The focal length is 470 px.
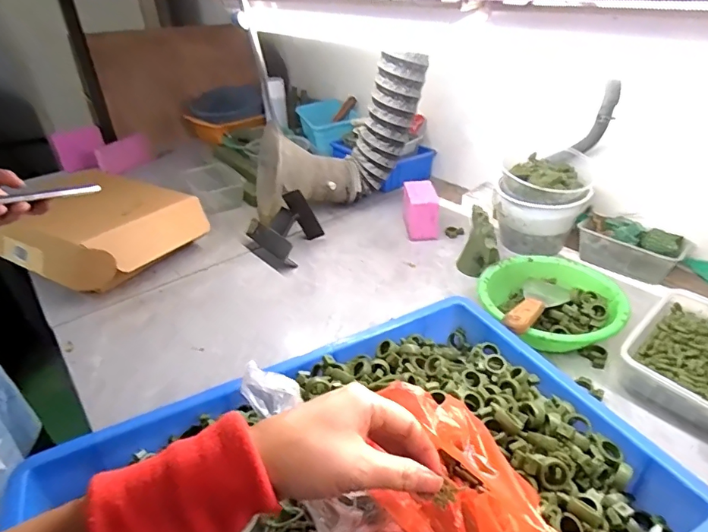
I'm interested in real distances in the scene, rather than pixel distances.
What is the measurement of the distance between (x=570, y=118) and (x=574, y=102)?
3.3 cm

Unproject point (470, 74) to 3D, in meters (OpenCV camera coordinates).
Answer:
(0.280, -0.459, 1.127)

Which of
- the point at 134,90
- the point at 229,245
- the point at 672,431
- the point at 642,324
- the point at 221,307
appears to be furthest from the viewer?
the point at 134,90

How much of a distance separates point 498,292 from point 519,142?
515mm

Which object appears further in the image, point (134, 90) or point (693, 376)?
point (134, 90)

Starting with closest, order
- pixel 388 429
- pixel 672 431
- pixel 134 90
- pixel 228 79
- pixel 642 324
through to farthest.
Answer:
pixel 388 429 < pixel 672 431 < pixel 642 324 < pixel 134 90 < pixel 228 79

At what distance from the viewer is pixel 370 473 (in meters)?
0.284

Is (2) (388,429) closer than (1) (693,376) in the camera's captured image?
Yes

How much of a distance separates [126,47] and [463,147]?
3.098 ft

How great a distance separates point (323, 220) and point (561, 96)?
1.930 feet

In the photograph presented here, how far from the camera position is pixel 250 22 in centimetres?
82.1

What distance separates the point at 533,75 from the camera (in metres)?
1.057

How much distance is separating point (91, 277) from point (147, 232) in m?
0.123

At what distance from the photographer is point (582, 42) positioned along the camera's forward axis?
0.965m

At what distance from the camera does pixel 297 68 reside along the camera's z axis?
4.663 feet

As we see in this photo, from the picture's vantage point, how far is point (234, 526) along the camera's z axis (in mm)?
268

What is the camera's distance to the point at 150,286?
875 mm

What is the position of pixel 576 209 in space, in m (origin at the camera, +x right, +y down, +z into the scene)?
(0.393, -0.100, 0.832)

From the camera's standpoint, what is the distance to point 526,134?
1.102 meters

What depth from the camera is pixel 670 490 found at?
44.8 cm

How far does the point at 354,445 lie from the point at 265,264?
2.211 feet

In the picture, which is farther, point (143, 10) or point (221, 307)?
point (143, 10)

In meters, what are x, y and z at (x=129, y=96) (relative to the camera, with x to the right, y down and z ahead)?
(-0.654, -0.494, 1.369)
